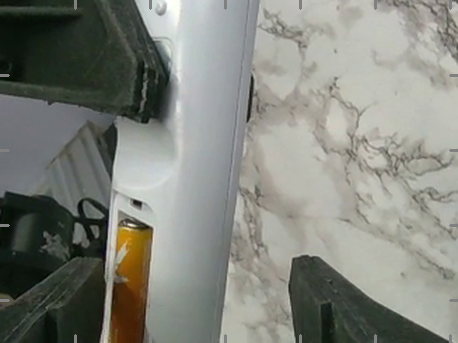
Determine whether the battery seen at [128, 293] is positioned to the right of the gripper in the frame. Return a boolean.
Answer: False
